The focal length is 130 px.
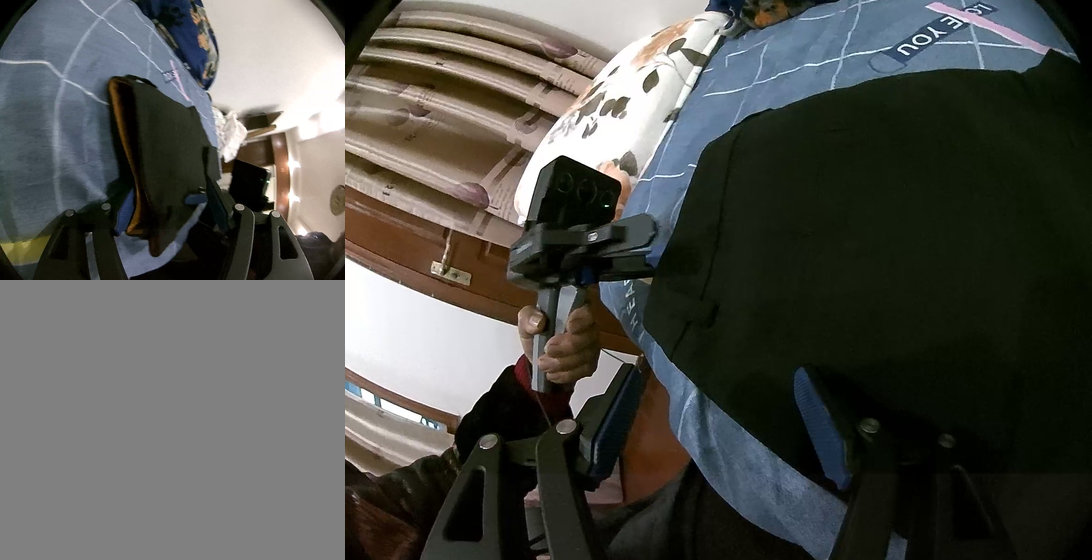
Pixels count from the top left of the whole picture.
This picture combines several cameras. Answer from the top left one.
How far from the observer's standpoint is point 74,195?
71mm

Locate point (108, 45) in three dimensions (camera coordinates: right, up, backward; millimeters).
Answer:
(-78, 120, -111)

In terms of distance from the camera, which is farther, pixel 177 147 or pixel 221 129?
pixel 221 129

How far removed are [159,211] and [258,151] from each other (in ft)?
14.787

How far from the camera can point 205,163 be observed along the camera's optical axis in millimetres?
400

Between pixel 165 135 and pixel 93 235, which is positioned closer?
pixel 93 235

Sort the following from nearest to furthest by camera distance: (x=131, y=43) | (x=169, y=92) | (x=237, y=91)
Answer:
1. (x=131, y=43)
2. (x=169, y=92)
3. (x=237, y=91)

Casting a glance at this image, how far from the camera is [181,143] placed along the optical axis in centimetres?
21.4

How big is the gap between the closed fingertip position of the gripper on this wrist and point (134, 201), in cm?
4.4

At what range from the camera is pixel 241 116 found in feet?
5.366

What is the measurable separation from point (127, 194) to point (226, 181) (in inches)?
176.74

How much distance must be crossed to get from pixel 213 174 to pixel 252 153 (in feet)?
13.457

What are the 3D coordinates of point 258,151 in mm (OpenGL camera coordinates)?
(2748, -182, -3684)

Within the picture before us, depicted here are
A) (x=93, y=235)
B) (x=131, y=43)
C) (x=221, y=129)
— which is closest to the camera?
(x=93, y=235)

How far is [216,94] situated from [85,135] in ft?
3.849

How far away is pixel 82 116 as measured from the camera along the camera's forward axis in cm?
8.7

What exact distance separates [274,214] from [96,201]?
13.1cm

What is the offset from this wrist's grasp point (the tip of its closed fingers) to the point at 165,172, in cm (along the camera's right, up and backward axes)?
(-0.9, 0.4, -1.9)

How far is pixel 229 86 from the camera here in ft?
3.055

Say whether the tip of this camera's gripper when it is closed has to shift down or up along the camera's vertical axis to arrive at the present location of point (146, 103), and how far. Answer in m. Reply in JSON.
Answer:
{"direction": "up", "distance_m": 0.074}

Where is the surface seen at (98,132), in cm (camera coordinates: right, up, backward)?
(-6.4, 1.1, -10.1)

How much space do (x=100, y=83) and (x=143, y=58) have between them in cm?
12.1

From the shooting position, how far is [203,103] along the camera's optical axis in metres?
0.635

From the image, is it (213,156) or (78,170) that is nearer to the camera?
(78,170)

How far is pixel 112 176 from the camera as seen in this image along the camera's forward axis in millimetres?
109

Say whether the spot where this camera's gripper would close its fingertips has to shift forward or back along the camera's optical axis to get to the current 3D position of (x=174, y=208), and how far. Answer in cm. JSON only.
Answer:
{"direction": "forward", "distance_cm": 3.4}

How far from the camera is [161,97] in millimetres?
155
